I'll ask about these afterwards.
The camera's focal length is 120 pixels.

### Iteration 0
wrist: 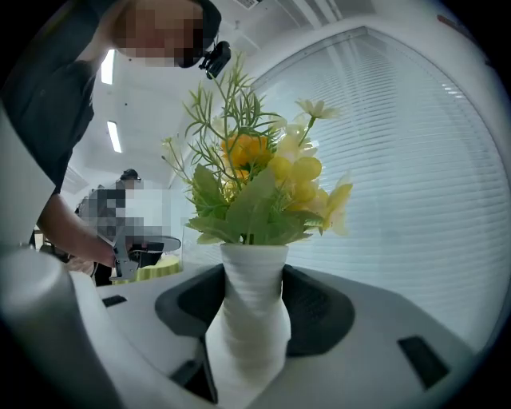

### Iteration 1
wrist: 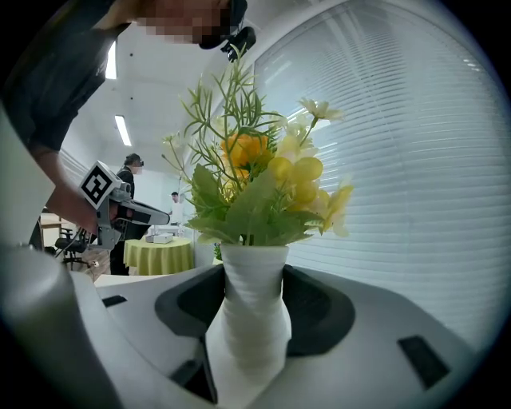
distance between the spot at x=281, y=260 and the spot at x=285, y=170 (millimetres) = 73
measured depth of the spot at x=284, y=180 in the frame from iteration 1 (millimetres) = 96
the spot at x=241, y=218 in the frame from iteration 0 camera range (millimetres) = 93
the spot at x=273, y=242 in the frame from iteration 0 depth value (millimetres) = 95
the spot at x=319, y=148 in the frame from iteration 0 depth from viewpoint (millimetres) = 359
